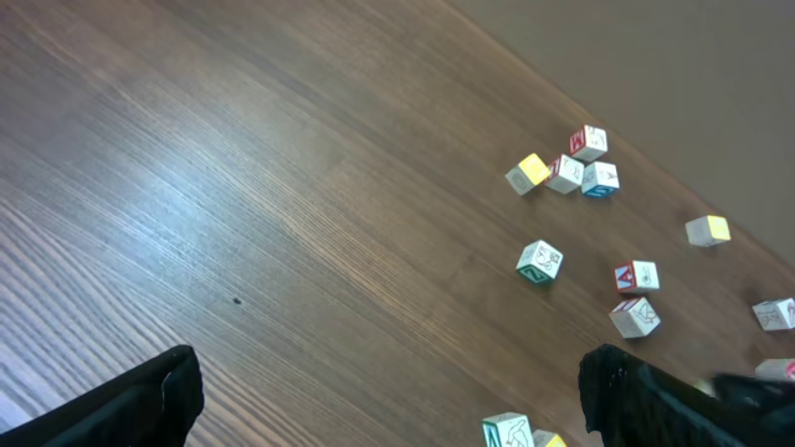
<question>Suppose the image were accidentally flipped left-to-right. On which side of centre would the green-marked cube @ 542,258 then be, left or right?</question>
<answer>left</answer>
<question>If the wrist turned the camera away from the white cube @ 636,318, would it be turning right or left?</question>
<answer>left</answer>
